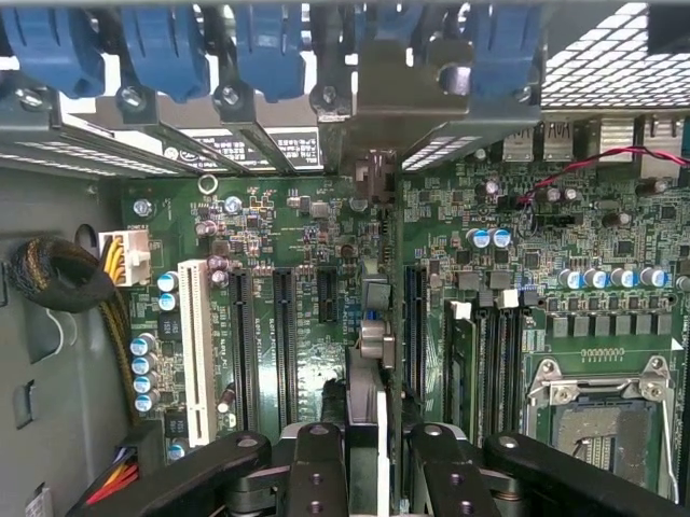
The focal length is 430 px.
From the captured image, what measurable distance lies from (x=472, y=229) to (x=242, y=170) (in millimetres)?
109

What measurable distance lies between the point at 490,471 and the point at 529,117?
78mm

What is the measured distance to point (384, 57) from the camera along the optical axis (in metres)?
0.080

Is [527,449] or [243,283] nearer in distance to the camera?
[527,449]

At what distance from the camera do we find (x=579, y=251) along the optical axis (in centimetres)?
20.4

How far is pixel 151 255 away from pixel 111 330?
0.125 feet

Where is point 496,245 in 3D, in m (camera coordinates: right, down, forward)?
(0.070, -0.008, 0.194)

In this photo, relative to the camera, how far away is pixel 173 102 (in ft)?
0.292

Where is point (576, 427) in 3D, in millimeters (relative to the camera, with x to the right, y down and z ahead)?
(117, 83, 212)

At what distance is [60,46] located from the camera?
0.242 ft

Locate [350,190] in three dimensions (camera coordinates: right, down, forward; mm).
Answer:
(3, -34, 198)

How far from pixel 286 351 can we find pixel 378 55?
0.153m

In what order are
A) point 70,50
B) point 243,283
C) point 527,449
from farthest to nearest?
point 243,283 → point 527,449 → point 70,50

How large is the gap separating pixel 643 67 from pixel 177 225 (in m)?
0.183

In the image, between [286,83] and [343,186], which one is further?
[343,186]

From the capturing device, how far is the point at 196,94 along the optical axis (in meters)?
0.082

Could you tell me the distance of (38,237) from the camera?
0.483ft

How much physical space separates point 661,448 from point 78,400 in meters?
0.277

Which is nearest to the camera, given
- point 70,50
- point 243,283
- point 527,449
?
point 70,50

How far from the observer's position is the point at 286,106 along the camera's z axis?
8.9cm

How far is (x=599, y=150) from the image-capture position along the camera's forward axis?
0.171 metres

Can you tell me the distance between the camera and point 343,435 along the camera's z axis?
0.108 m

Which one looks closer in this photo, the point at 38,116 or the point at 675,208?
the point at 38,116
